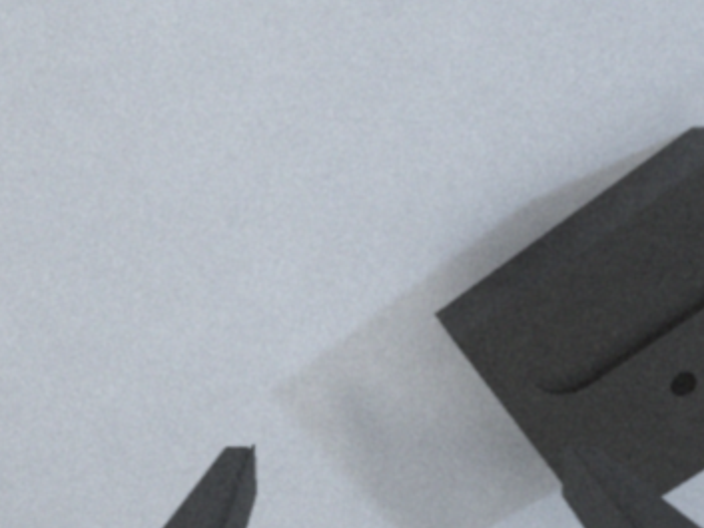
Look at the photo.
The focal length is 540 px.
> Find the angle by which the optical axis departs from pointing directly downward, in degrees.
14
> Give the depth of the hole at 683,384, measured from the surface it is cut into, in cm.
0.9
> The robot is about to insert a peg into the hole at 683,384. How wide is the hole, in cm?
1.2
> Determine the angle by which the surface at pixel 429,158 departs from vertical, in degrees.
90
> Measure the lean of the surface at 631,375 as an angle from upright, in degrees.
90
